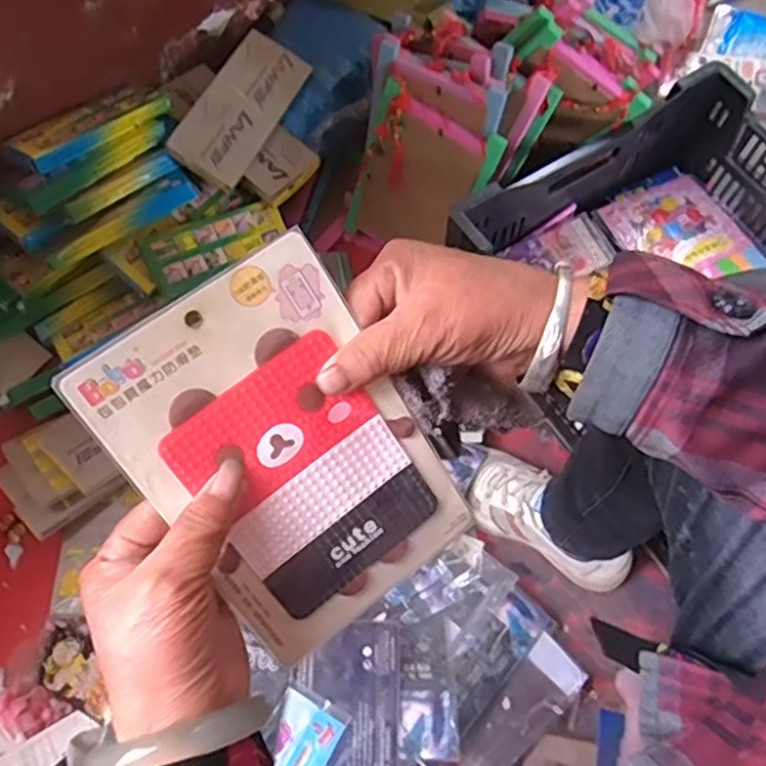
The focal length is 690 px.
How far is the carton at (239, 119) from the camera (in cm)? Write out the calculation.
Edge pixels: (281, 45), (195, 173)
Physical size ≈ 19.0 cm
Apparent size = √((281 − 195)² + (173 − 45)²) = 154 px
Depth = focal length × physical size ÷ apparent size = 690 × 19.0 ÷ 154 = 85.1 cm
